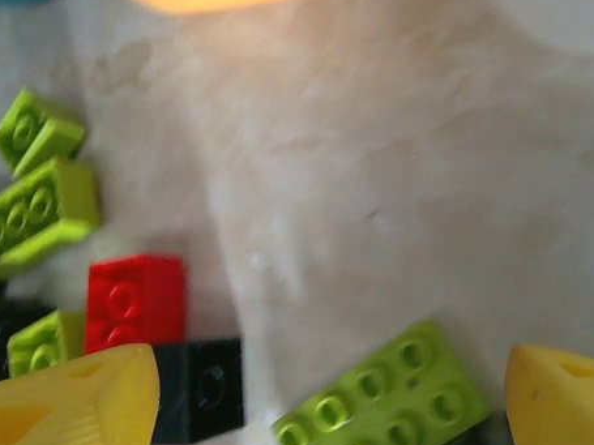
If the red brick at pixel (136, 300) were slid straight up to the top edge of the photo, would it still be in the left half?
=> yes
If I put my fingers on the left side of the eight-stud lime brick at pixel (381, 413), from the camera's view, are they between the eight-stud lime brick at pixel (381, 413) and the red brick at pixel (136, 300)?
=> yes
